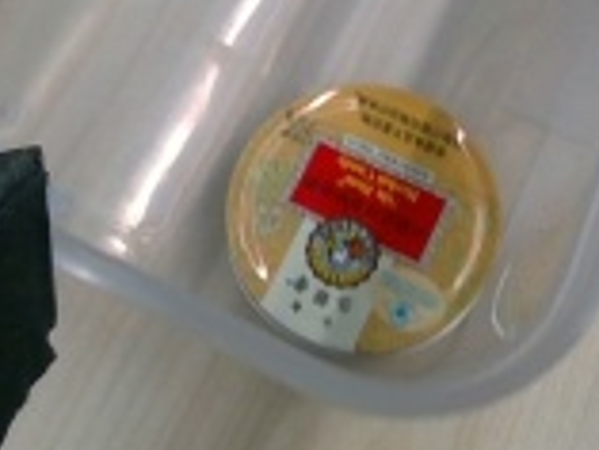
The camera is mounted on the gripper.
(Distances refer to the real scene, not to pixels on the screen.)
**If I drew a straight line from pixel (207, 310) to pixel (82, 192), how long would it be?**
5.1 cm

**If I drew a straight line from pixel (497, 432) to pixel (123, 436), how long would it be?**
9.8 cm

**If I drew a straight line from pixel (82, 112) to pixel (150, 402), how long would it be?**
8.8 cm

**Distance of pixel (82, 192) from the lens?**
24.3 cm

